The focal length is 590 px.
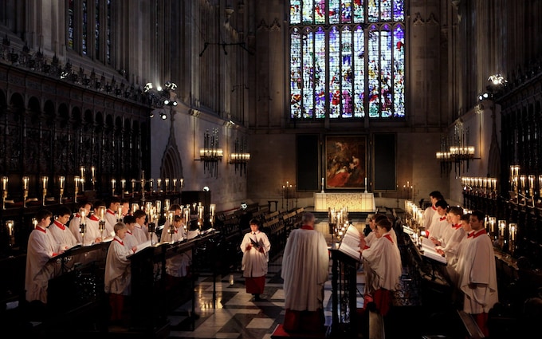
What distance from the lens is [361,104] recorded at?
118ft

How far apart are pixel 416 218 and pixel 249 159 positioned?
72.4 feet

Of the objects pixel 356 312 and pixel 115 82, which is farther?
pixel 115 82

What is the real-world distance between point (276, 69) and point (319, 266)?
28.3 m

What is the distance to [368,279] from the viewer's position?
961 cm

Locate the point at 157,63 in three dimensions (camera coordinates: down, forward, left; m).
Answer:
(-4.18, 23.27, 4.48)

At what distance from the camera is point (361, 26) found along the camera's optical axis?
35.8 meters

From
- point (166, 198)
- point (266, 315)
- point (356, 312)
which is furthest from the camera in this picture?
point (166, 198)

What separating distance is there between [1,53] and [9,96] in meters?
1.00

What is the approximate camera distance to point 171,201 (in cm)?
2109

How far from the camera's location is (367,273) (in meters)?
9.66

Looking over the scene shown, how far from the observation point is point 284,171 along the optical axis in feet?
119

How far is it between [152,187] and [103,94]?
454 cm

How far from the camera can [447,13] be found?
34.6m

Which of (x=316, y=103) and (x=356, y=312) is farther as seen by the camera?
(x=316, y=103)

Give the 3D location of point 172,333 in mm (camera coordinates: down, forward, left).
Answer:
(2612, 9438, 1573)

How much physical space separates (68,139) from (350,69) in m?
23.3

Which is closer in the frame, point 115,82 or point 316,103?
point 115,82

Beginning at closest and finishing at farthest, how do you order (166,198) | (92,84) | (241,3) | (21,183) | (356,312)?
(356,312) < (21,183) < (92,84) < (166,198) < (241,3)

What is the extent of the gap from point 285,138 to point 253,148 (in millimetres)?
2087

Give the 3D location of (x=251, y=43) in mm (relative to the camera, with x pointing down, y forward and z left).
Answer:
(-7725, 36219, 1198)

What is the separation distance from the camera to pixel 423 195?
35031 mm

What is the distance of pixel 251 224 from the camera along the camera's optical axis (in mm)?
12297
